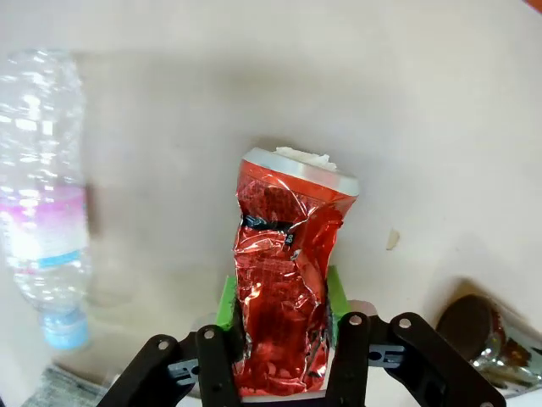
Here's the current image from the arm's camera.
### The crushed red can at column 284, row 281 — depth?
0.132 m

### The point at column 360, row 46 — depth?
0.142 m

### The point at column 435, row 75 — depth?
0.145 m

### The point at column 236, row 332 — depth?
0.113 m

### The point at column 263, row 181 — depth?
0.126 m

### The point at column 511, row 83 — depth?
0.143 m

